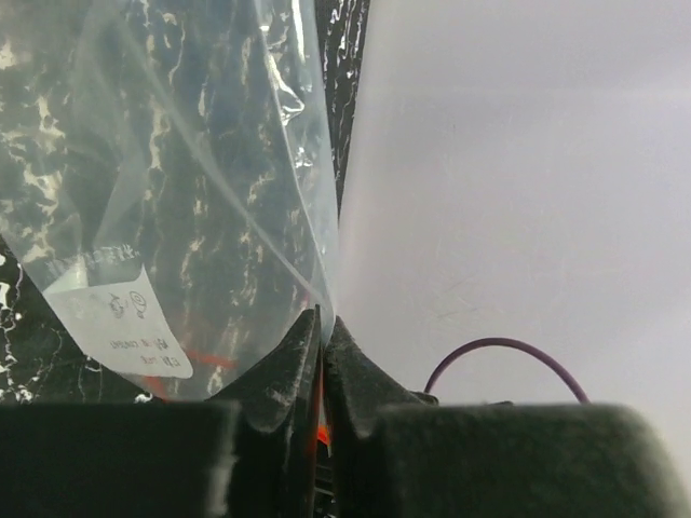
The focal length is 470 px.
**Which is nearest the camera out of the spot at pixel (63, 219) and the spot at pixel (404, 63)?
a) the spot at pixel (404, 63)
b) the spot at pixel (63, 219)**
b

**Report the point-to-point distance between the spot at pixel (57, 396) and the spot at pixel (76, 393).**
1.6 centimeters.

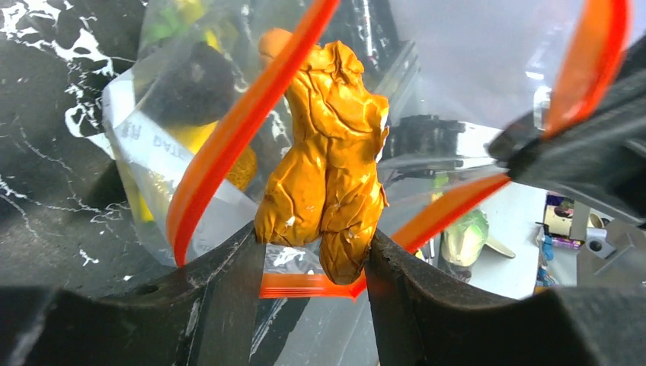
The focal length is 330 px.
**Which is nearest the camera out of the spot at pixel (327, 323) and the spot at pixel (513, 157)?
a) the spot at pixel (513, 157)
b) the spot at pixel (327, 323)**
a

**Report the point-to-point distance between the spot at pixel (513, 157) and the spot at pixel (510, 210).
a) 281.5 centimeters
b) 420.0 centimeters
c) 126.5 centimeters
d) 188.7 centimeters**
a

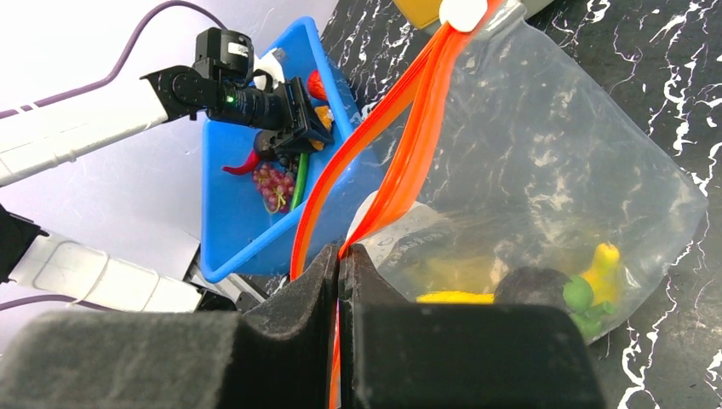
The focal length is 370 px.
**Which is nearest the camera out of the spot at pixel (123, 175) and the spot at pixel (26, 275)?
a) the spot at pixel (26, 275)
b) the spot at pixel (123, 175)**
a

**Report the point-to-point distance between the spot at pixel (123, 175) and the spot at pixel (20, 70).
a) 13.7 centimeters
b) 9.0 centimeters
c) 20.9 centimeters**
c

